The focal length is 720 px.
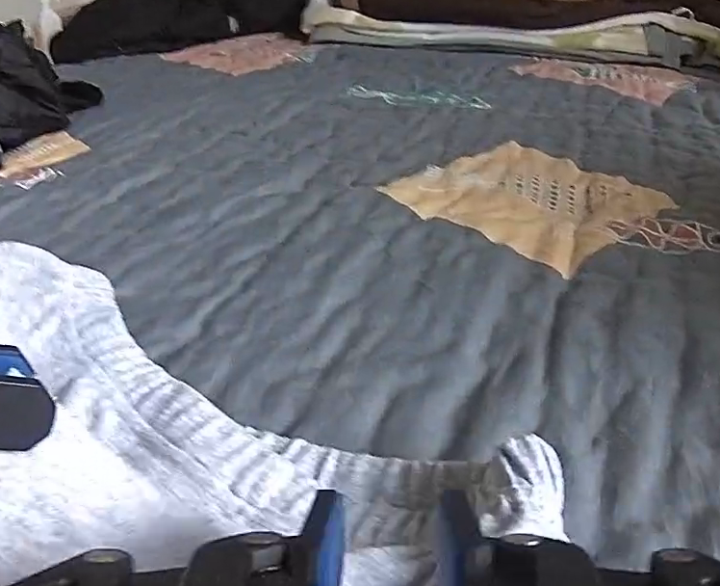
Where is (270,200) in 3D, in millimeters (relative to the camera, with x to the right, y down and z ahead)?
(-67, -69, 531)

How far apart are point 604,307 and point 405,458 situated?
0.538 ft

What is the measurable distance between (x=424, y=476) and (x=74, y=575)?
19.7 cm

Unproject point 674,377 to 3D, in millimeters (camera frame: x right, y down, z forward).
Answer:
(150, 39, 318)

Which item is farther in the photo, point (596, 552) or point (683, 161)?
point (683, 161)

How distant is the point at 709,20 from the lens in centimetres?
110.1

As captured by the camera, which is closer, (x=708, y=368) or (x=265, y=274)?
(x=708, y=368)

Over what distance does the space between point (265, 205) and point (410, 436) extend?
0.896 ft

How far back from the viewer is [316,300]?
1.297 ft

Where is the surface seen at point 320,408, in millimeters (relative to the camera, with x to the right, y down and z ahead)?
(-18, 50, 312)

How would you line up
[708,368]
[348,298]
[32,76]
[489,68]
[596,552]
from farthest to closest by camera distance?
[489,68] → [32,76] → [348,298] → [708,368] → [596,552]

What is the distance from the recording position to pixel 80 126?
30.19 inches

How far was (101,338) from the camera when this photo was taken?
32.7cm

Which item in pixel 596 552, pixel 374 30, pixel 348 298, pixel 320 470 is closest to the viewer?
pixel 596 552

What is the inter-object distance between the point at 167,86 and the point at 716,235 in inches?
28.63

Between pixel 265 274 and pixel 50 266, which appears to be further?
pixel 265 274

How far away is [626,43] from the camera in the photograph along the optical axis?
3.331 feet

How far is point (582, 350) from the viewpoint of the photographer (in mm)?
345

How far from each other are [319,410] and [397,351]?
59mm

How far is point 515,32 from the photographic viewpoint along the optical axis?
105.0cm

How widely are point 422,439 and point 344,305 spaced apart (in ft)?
0.387

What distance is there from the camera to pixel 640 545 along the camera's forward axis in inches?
9.09

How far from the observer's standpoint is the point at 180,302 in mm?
398
